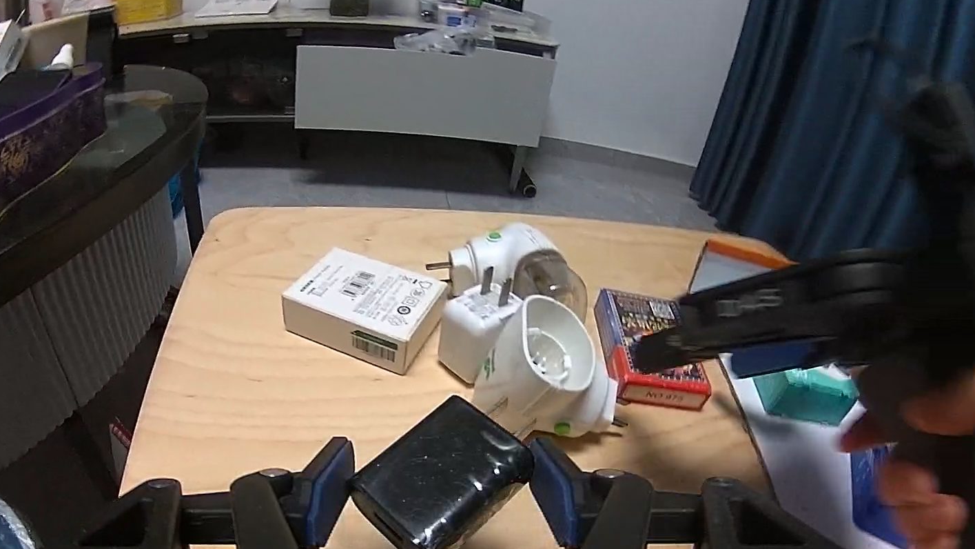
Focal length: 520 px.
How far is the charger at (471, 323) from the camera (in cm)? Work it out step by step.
Physical span ≈ 5.0 cm
Edge pixels: (445, 366), (496, 284)
Apparent span = √((496 - 445)² + (366 - 284)²) = 97 px
Distance from the camera = focal length × physical span / apparent span = 520 × 5.0 / 97 = 26.8 cm
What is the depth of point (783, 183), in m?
1.21
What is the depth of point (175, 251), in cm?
55.8
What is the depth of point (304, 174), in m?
1.31
